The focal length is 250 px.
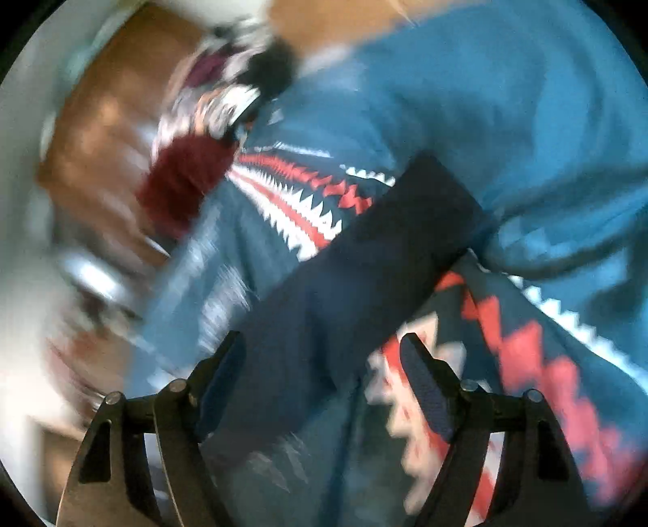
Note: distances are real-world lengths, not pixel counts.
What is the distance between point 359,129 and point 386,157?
53mm

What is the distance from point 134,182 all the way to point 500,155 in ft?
7.135

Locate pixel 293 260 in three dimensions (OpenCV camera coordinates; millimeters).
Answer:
(-42, -18, 358)

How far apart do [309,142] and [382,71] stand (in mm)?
189

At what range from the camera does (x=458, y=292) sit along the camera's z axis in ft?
0.549

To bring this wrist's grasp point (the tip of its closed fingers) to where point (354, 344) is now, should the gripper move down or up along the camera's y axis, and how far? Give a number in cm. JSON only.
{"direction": "down", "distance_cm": 2.8}

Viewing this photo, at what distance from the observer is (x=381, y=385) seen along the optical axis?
184 millimetres

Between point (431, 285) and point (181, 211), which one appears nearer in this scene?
point (431, 285)

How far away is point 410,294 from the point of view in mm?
195

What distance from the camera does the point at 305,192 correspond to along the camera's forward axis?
38.8cm

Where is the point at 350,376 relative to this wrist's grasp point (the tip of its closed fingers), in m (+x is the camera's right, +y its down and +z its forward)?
(0.023, 0.056, 0.079)

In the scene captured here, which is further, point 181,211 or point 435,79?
point 181,211

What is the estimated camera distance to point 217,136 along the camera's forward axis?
1.195m

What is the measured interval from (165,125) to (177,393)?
1749 millimetres

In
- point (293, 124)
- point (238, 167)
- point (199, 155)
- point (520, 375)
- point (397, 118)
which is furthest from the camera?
point (199, 155)

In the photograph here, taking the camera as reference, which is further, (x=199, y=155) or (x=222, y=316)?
(x=199, y=155)

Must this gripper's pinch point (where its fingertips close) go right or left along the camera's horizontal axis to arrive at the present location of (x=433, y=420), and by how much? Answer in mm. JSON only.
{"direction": "right", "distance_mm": 36}

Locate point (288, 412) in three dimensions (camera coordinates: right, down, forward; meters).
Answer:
(-0.036, 0.150, 0.236)

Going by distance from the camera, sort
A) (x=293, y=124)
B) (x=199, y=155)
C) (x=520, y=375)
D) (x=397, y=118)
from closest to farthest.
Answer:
(x=520, y=375)
(x=397, y=118)
(x=293, y=124)
(x=199, y=155)

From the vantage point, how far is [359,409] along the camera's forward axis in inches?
7.33

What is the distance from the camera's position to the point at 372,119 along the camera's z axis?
25.0cm

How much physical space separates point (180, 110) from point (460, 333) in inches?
67.44

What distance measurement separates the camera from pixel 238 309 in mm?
393

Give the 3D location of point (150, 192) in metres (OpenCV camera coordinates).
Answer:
(-1.015, -0.472, 1.170)

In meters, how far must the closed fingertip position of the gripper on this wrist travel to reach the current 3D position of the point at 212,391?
0.068

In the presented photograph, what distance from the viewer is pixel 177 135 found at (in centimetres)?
109.5

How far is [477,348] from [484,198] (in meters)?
0.116
